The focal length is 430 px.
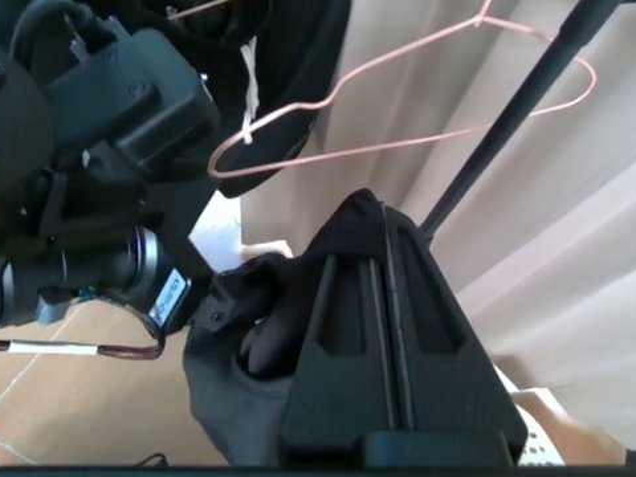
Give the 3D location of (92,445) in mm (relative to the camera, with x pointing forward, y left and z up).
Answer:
(1123, 578, -534)

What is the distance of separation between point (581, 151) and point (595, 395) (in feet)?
2.868

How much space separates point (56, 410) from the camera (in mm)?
1147

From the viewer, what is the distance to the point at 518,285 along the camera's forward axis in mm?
961

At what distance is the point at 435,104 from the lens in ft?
2.256

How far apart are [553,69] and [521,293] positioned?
30.81 inches

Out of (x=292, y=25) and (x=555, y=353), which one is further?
(x=555, y=353)

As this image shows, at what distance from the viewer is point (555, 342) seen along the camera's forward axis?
100.9 centimetres

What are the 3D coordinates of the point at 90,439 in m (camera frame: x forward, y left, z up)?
(1.128, 0.584, -0.519)

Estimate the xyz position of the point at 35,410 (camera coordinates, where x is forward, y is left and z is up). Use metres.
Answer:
(1.140, 0.731, -0.445)

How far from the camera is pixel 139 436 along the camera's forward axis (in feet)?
3.765

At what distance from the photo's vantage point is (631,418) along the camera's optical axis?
114.2cm

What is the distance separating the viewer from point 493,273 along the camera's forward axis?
3.005 ft

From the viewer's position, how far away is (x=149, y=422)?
46.00 inches

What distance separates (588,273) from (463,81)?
45.5cm

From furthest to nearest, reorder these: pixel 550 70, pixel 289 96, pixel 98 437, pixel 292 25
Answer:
pixel 98 437, pixel 289 96, pixel 292 25, pixel 550 70

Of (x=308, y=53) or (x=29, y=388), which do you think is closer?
(x=308, y=53)

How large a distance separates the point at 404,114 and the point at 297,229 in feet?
1.844

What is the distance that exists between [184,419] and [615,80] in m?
1.210

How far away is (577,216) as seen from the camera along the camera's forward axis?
693mm

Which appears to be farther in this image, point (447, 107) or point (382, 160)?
point (382, 160)

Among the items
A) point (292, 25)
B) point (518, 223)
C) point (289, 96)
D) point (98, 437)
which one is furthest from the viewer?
point (98, 437)

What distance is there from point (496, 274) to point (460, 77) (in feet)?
1.572
